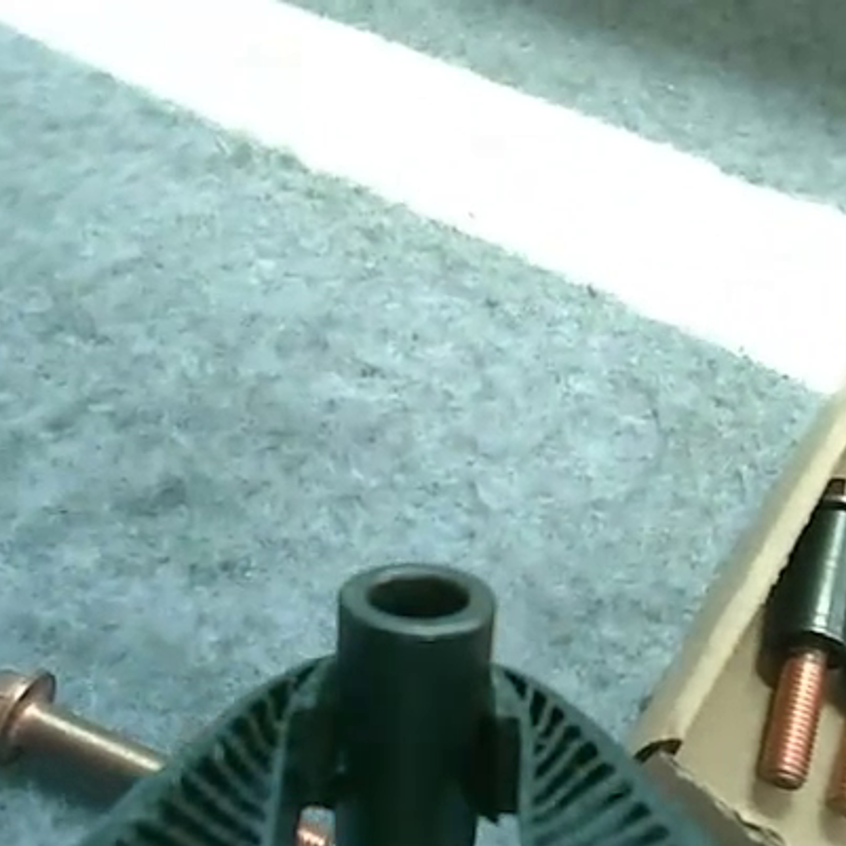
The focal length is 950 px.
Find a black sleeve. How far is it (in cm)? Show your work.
Position in the image: (414, 718)
Edge pixels: (336, 723), (494, 723)
Size in pixels = 494 − 336 = 158 px
Physical size ≈ 1.8 cm
Distance = focal length × physical size ÷ size in pixels = 950 × 1.8 ÷ 158 = 10.8 cm
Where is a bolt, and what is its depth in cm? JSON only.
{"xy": [55, 731], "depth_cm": 18.7}
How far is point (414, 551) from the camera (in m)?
0.23
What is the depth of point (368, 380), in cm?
24.9
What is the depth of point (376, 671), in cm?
10.3
